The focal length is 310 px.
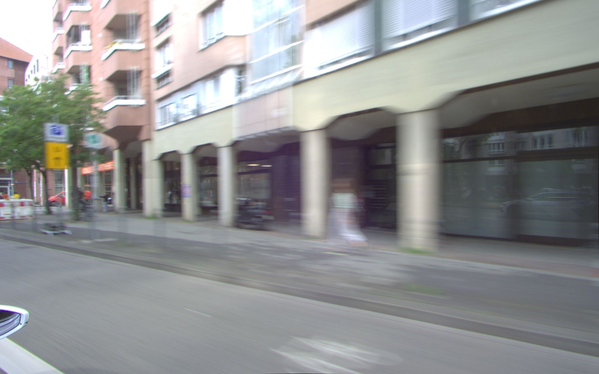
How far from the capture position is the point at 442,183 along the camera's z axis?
9.31 metres

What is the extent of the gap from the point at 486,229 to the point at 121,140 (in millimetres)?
20071

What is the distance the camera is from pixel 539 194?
7762mm

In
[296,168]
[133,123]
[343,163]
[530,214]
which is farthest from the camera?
[133,123]

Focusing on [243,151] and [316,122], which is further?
[243,151]

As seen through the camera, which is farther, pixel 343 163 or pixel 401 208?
pixel 401 208

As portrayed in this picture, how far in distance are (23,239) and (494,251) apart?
1403cm

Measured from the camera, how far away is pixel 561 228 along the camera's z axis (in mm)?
7470

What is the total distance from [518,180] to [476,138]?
1.92 meters

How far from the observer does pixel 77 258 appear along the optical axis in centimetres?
745

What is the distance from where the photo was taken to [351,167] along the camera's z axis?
36.6 feet

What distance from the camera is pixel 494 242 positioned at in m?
8.17

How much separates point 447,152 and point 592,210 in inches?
189

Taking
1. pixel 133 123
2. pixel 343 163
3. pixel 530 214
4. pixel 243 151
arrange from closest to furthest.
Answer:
1. pixel 530 214
2. pixel 343 163
3. pixel 243 151
4. pixel 133 123

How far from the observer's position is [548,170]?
7.63m

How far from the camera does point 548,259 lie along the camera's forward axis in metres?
6.21

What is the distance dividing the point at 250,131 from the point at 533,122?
839 cm

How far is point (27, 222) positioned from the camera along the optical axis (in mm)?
14896

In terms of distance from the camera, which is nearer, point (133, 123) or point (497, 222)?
point (497, 222)

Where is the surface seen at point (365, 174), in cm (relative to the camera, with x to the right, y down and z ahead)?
(237, -66, 1115)

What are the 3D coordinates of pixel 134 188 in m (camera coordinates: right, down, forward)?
(-13.94, -0.32, 25.78)

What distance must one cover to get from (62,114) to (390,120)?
13.9m

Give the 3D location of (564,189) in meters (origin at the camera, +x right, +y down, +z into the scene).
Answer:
(6.44, -0.08, 7.44)
